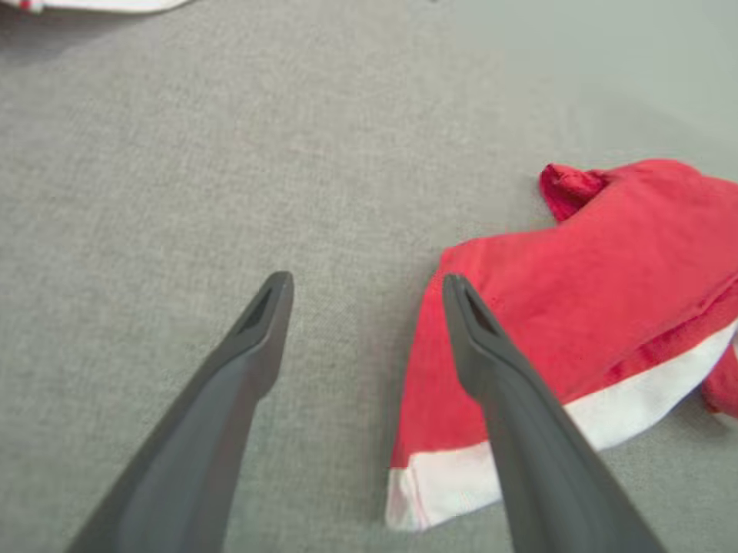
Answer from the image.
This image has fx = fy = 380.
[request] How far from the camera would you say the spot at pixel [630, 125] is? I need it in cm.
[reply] 35.3 cm
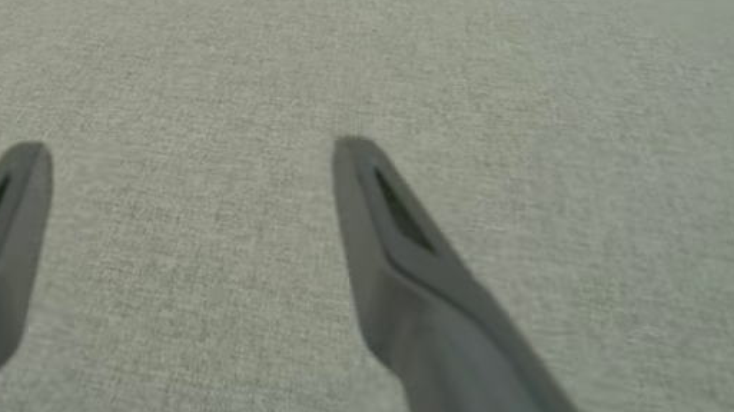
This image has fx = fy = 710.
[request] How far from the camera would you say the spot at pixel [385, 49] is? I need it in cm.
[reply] 31.7 cm
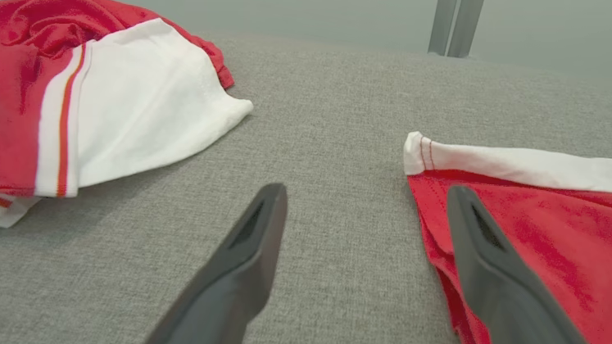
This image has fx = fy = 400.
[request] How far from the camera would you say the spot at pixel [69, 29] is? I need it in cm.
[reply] 30.3 cm
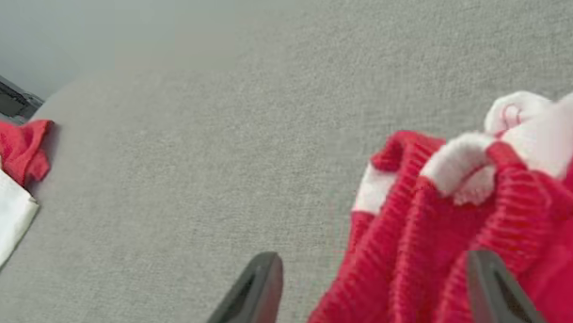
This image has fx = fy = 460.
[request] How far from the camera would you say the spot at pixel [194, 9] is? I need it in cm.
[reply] 86.3 cm
